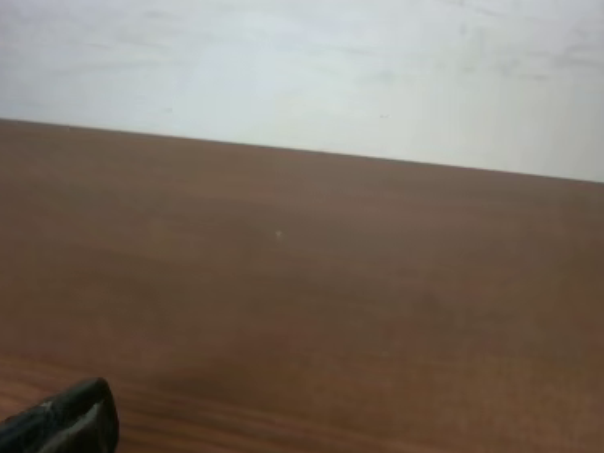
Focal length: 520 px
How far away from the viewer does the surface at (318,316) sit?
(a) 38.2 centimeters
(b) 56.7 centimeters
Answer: a
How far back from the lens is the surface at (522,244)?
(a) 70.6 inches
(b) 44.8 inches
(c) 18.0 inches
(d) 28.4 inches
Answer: c
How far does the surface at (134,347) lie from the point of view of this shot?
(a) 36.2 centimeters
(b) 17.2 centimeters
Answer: a
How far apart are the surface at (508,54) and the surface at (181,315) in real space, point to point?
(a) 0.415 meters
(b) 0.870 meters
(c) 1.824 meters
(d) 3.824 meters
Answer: a
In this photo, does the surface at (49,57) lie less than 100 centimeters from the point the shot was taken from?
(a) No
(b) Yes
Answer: b
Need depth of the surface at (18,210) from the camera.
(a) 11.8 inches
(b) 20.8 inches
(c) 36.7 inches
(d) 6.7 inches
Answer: b
